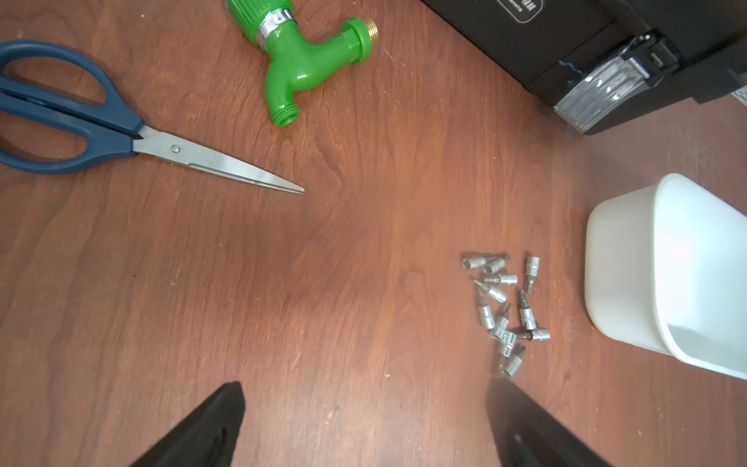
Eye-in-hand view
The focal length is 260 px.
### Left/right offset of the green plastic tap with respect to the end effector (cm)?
Laterally, the green plastic tap lies away from the gripper tips by 4.3 cm to the left.

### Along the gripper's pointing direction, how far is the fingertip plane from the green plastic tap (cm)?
Ignoring sideways offset, the green plastic tap is ahead of the fingertips along the approach axis by 14.7 cm.

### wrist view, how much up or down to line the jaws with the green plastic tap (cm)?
Relative to where the jaws point in the wrist view, the green plastic tap is 10.8 cm up.

